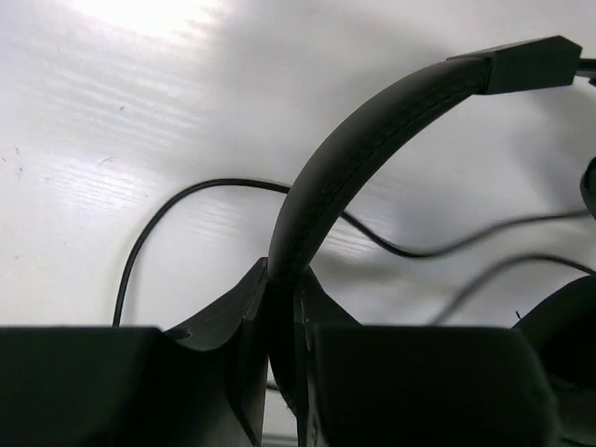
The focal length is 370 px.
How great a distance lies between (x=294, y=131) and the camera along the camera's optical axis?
0.175 meters

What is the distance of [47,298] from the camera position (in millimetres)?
199

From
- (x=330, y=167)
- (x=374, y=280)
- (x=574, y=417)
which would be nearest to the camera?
(x=330, y=167)

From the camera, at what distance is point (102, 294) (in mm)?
202

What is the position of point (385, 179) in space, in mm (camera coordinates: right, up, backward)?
(45, 25, -191)

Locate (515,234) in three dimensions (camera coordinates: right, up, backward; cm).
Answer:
(12.9, -0.4, -21.6)

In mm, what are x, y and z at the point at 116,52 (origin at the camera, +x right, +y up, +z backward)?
(-76, 73, -152)

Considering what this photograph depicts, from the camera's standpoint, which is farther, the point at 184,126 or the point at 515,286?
the point at 515,286

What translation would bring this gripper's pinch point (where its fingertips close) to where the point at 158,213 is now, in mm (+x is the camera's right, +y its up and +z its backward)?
(-64, 23, -34)

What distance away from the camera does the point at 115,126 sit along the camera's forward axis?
6.46 inches

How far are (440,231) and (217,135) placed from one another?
0.436 feet

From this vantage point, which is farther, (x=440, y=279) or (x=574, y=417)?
(x=440, y=279)

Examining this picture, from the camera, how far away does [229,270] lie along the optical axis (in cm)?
20.4

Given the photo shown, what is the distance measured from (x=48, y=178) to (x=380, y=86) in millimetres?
162

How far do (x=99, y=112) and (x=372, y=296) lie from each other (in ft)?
0.575

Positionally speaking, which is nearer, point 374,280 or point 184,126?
point 184,126

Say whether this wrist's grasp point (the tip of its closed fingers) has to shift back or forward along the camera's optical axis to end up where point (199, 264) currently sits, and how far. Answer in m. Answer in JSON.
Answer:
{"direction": "forward", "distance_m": 0.051}

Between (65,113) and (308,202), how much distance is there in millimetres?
130

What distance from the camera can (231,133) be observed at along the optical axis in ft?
0.564

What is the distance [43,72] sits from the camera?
0.497 feet

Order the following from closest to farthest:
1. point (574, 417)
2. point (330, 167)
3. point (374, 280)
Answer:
point (330, 167), point (574, 417), point (374, 280)

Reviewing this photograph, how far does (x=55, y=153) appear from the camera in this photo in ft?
0.545

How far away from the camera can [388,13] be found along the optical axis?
157 millimetres

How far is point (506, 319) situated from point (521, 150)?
0.391 feet

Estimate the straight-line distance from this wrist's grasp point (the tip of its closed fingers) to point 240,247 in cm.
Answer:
5.5

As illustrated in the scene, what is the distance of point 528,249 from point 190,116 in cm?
20.8

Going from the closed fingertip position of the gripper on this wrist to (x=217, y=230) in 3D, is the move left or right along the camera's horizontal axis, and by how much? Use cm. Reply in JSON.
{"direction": "left", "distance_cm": 3.6}
